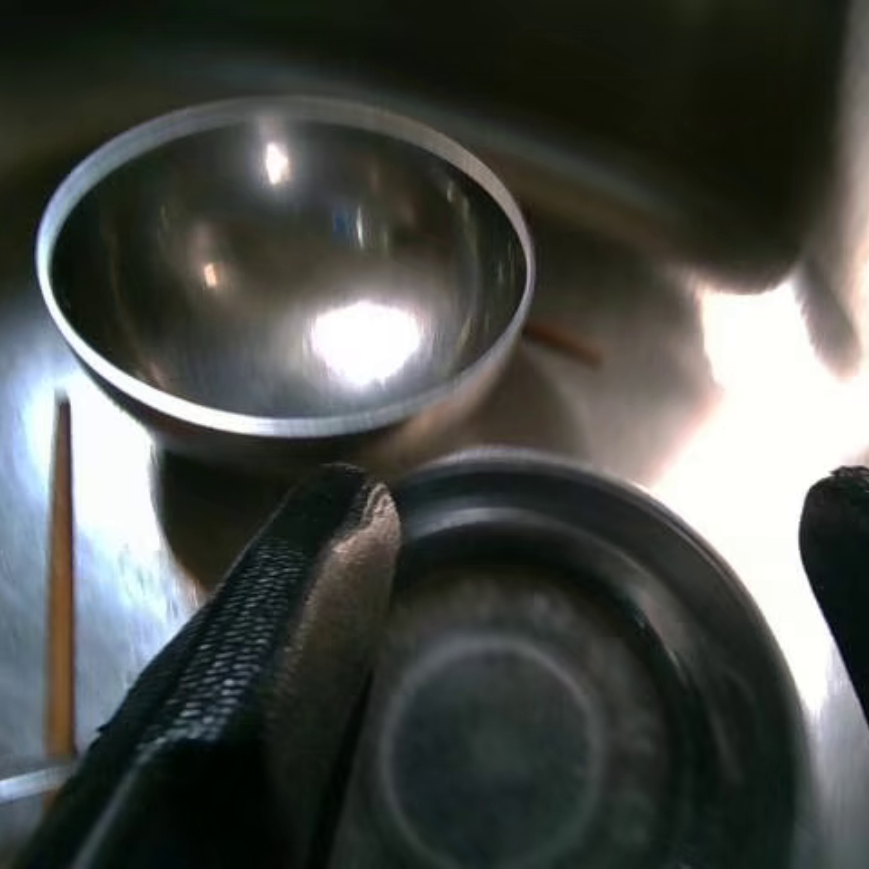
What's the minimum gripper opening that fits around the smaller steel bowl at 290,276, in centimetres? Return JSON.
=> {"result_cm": 14.6}
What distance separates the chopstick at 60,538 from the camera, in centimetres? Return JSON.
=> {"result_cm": 22.1}
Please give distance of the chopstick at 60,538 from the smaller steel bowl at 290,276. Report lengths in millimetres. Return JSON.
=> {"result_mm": 115}
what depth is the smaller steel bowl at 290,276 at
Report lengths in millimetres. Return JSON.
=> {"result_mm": 270}
